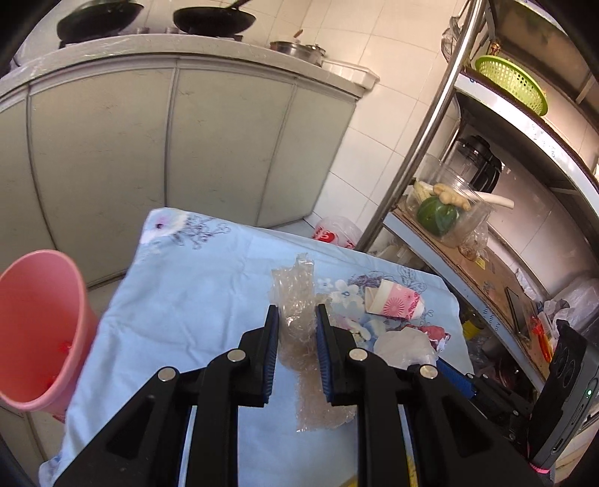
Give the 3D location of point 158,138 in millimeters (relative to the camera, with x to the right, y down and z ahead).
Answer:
(-361, -303, 463)

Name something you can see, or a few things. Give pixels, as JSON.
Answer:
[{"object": "pink bin", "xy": [37, 329]}]

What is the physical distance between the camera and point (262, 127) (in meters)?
0.670

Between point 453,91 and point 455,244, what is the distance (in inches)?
14.61

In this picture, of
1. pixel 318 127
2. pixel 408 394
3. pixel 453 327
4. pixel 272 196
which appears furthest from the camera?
pixel 272 196

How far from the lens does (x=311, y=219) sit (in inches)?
50.16

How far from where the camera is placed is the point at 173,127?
1.547ft

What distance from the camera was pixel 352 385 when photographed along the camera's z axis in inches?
2.66

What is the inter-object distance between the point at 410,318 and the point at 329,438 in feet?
0.667

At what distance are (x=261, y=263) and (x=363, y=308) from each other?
156mm

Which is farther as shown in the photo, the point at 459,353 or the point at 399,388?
the point at 459,353

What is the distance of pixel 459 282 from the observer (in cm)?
43.6

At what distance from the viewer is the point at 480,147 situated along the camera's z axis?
0.470m

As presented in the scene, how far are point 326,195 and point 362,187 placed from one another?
8.64 inches

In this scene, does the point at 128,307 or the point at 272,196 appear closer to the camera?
the point at 128,307

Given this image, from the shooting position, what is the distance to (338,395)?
6.5cm

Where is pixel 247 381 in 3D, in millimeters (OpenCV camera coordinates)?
(-18, 44, 70)

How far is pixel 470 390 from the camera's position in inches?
4.86
